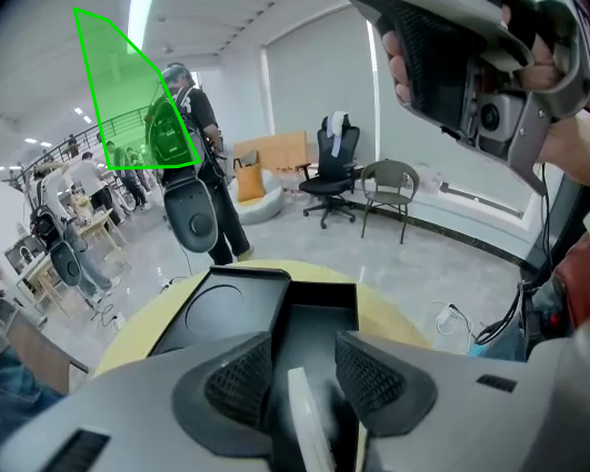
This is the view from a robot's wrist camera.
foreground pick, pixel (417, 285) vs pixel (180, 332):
pixel (180, 332)
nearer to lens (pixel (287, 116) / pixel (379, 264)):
pixel (379, 264)
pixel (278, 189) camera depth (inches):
103.0
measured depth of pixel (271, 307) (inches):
7.5
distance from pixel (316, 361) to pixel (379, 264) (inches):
56.9
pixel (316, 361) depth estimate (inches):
6.9
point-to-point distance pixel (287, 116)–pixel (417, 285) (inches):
123.4
